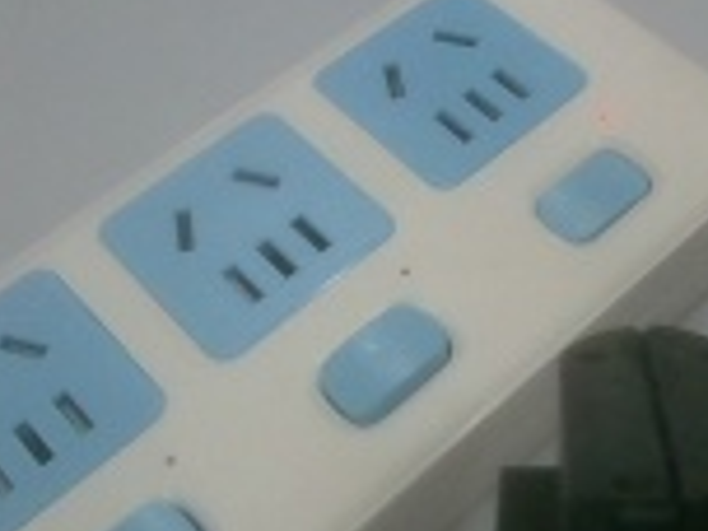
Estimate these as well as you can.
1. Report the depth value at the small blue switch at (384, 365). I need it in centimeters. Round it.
14
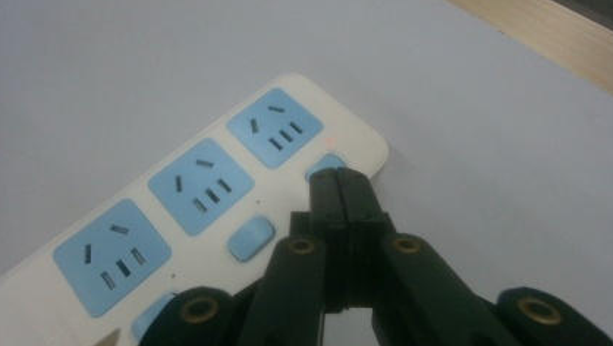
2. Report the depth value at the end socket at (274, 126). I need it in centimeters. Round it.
15
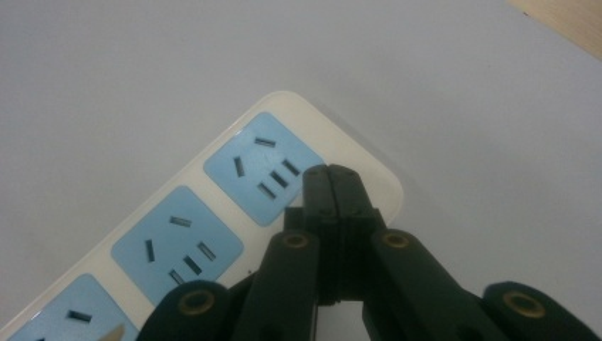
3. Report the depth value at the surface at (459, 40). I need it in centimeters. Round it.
18
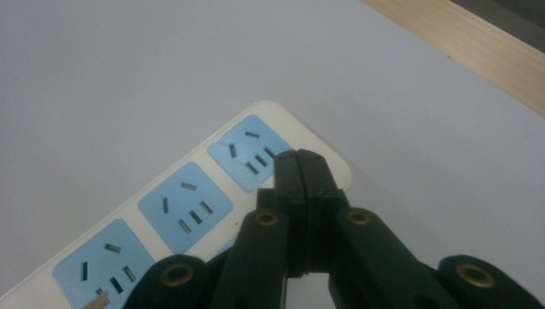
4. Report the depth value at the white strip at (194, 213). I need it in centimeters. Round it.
13
